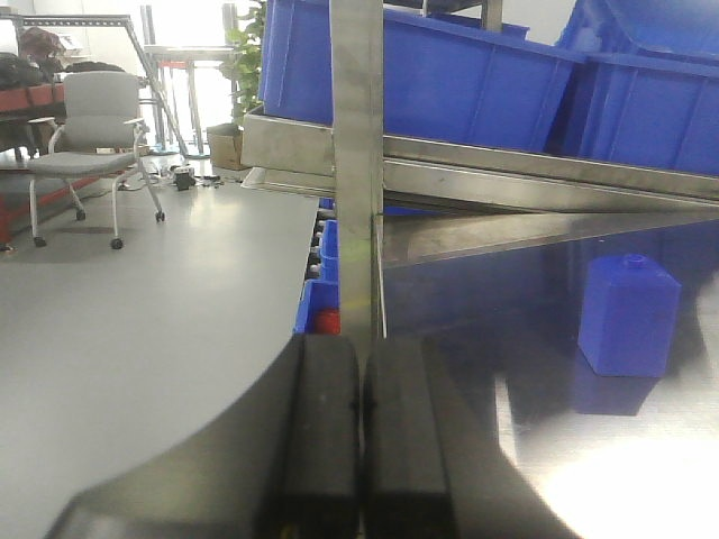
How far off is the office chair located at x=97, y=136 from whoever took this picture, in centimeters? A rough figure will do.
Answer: 274 centimeters, roughly.
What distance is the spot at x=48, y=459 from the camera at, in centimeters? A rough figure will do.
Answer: 125 centimeters, roughly.
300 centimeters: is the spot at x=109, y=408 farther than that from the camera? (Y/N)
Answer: N
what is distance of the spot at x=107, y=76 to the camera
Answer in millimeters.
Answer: 2757 millimeters, roughly.
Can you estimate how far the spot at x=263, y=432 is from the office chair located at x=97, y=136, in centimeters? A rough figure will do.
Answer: Roughly 297 centimeters.
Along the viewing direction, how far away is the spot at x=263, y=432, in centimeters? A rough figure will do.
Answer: I'd estimate 8 centimeters.
